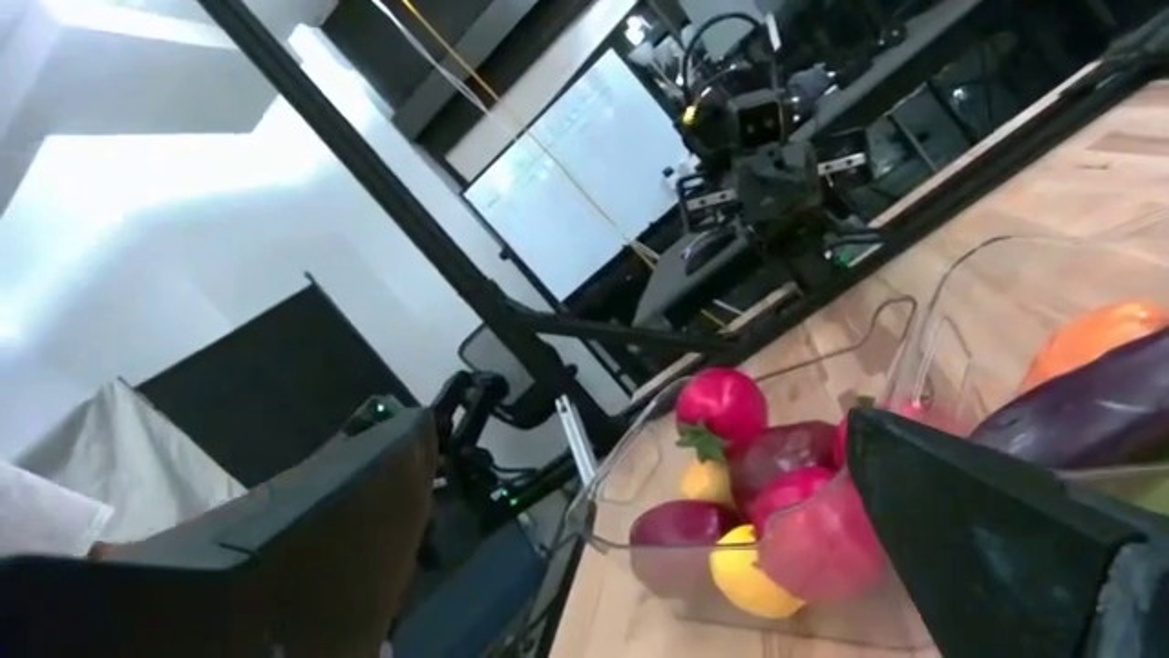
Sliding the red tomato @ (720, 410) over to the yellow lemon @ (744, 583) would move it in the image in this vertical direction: down.
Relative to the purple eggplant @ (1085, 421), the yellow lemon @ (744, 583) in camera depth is farther.
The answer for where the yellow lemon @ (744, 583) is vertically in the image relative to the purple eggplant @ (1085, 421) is down.
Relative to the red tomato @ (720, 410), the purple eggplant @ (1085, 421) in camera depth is closer.
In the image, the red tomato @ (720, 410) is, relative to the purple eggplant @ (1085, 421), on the left.
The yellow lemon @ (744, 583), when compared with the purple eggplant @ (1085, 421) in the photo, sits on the left.
